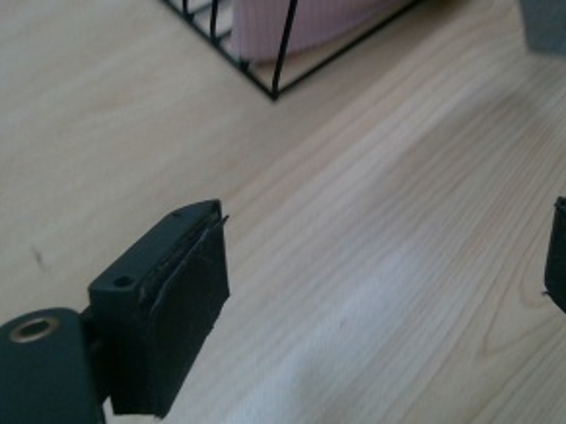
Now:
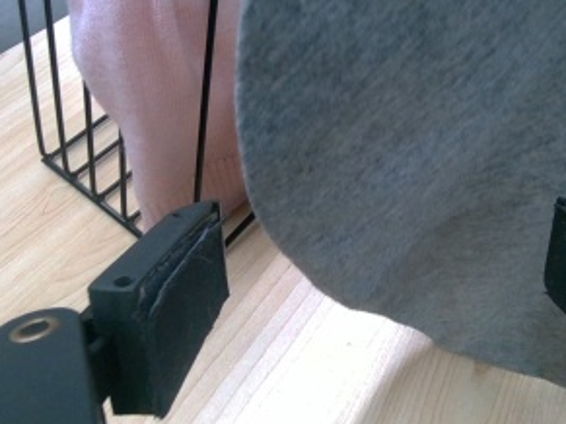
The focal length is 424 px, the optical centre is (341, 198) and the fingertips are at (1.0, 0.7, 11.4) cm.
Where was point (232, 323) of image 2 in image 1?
[298, 156]
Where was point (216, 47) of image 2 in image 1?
out of view
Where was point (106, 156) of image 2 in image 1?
out of view
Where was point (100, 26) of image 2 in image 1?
out of view
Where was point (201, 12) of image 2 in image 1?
out of view
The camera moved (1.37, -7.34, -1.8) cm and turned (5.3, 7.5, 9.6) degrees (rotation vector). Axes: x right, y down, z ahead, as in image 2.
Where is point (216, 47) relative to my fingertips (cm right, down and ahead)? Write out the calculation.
In image 1: out of view, so can't triangulate
Depth: about 18.8 cm
Right of the camera = (x - centre x) * depth / focal length = (216 - 341) * 18.8 / 424 = -5.5 cm
Down from the camera = (y - centre y) * depth / focal length = (47 - 198) * 18.8 / 424 = -6.7 cm
From the fingertips = (right, down, depth) - fingertips = (-5.5, -6.7, 18.8) - (1.0, 0.7, 11.4) = (-6.5, -7.4, 7.4) cm
Between the fingers? no
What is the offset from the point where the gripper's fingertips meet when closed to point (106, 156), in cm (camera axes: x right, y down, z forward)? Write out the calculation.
In image 1: out of view, so can't triangulate
Depth: about 30.9 cm
Right of the camera: about -17.3 cm
Down from the camera: about -3.1 cm
From the fingertips = (right, down, depth) - fingertips = (-17.3, -3.1, 30.9) - (1.0, 0.7, 11.4) = (-18.3, -3.8, 19.5) cm
Between the fingers? no
